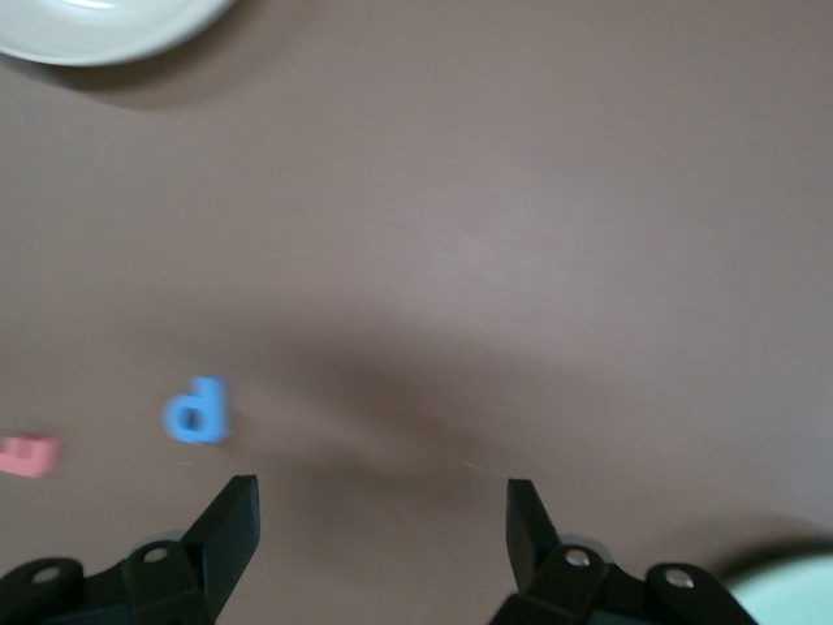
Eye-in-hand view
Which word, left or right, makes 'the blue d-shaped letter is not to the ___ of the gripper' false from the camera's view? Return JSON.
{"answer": "left"}
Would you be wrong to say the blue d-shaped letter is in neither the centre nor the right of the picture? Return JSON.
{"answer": "no"}
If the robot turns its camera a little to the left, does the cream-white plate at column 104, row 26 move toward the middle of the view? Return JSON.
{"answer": "yes"}
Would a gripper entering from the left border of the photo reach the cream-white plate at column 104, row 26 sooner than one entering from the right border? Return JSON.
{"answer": "yes"}
